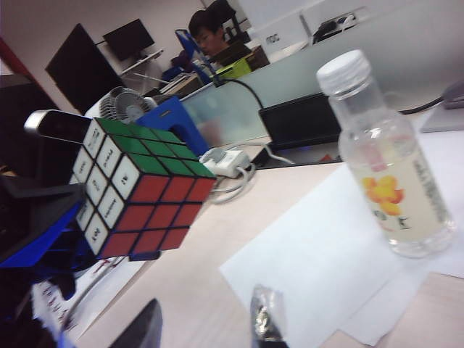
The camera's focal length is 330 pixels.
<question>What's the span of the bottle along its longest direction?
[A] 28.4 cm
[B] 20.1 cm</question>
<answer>B</answer>
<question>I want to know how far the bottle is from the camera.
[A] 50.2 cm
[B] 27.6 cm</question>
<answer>B</answer>
